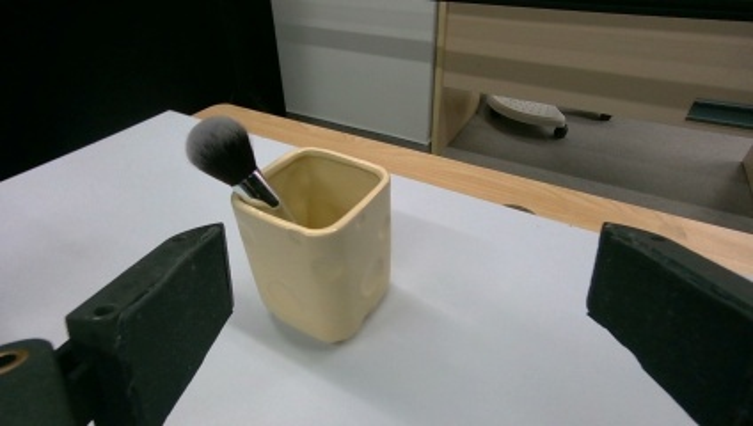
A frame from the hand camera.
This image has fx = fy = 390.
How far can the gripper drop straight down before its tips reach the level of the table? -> Approx. 16.6 cm
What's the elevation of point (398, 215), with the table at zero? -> Approx. 0.0 cm
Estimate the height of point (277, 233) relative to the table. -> Approx. 10.1 cm
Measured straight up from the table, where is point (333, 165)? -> Approx. 10.0 cm
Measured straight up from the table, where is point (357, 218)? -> Approx. 10.4 cm
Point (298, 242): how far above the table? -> Approx. 10.0 cm
